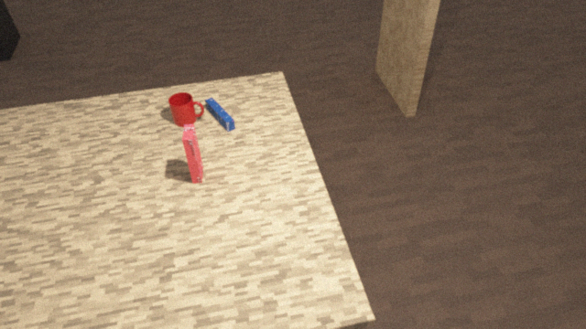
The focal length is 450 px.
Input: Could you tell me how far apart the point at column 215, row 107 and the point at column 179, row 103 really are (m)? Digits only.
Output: 0.11
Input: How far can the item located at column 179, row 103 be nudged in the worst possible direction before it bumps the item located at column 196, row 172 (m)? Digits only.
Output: 0.19
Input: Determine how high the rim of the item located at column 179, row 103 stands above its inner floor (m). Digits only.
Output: 0.07
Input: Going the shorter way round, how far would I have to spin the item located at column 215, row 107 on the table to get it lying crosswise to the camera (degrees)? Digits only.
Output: 55
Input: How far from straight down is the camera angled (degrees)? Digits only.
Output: 46
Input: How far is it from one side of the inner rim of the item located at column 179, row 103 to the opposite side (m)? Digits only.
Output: 0.07
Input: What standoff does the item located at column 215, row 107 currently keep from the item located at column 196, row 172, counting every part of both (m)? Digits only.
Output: 0.16
